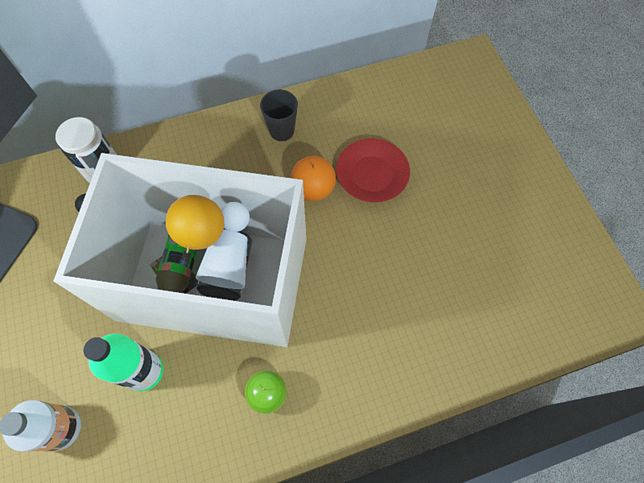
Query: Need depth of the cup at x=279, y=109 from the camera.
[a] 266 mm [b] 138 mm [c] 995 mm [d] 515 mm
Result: [c] 995 mm
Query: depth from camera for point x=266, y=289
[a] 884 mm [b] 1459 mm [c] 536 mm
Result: [a] 884 mm
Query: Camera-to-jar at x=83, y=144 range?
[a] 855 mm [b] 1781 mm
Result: [a] 855 mm
